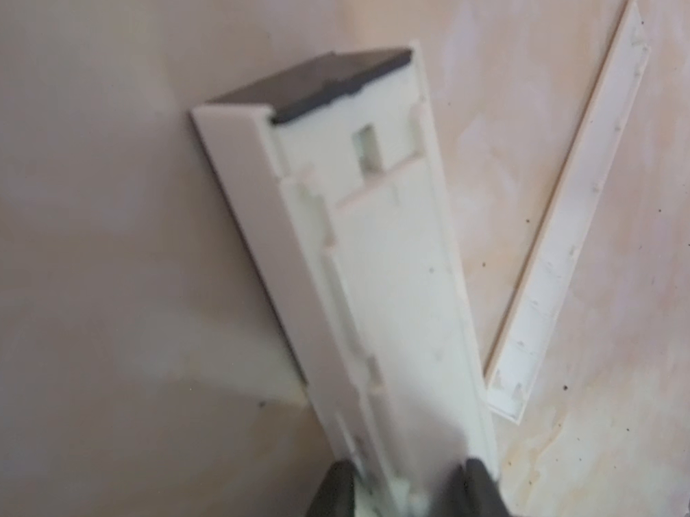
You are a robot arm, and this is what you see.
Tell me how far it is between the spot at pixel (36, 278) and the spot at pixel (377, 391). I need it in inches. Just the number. 1.9
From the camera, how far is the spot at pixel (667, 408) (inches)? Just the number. 12.8
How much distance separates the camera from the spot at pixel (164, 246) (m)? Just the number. 0.072
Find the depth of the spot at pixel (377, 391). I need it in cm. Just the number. 7.7
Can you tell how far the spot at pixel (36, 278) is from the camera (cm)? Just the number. 6.4
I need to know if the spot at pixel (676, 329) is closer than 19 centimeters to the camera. No
